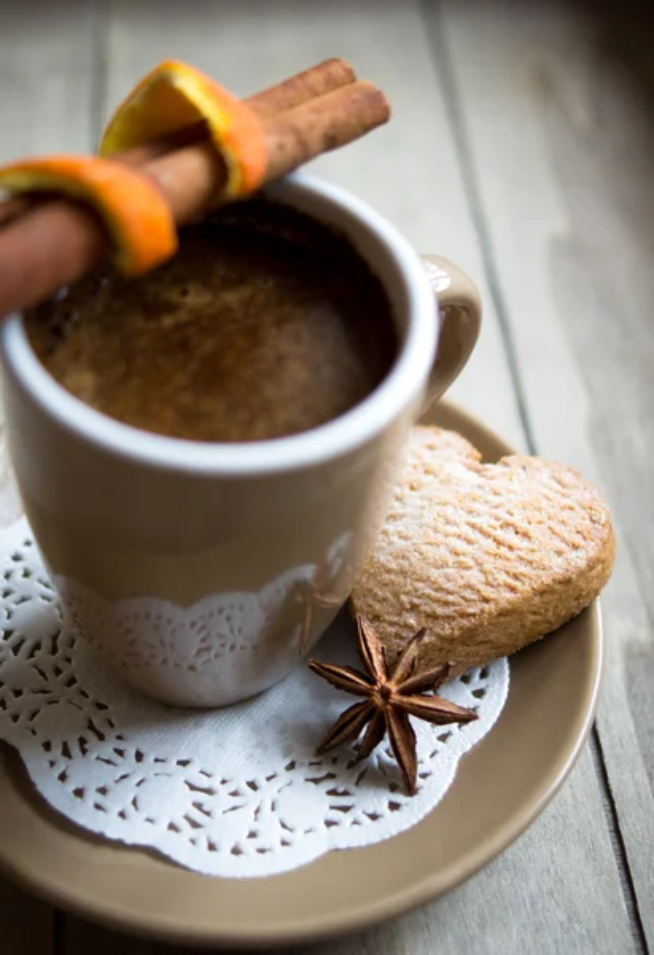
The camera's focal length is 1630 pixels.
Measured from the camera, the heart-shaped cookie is 302 mm away.
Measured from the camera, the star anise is 288 mm away.
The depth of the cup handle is 291 mm.
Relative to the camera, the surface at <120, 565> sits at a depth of 259 mm.
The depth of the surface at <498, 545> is 304 mm.
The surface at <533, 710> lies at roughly 295 mm from the camera.
